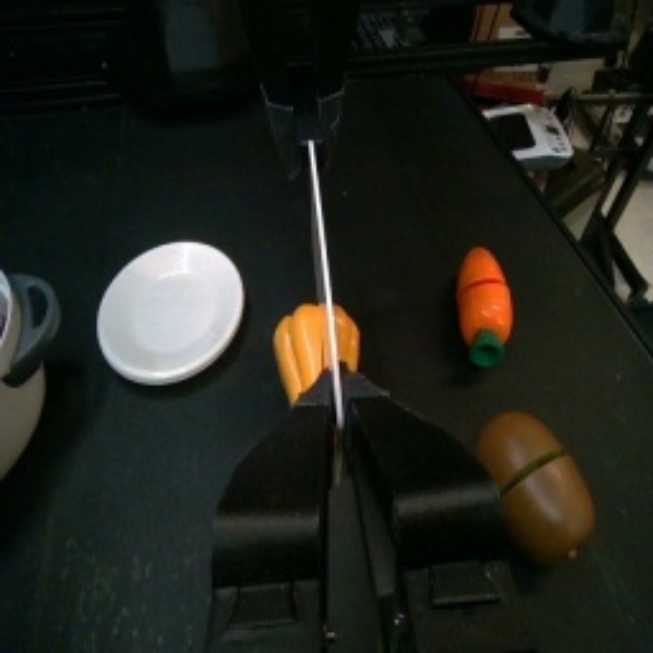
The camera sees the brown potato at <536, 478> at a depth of 210 millimetres.
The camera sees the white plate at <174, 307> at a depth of 311 millimetres.
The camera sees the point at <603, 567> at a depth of 233 millimetres.
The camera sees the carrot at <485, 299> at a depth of 288 millimetres.
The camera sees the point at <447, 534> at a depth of 71 millimetres.
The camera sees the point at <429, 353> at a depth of 305 millimetres.
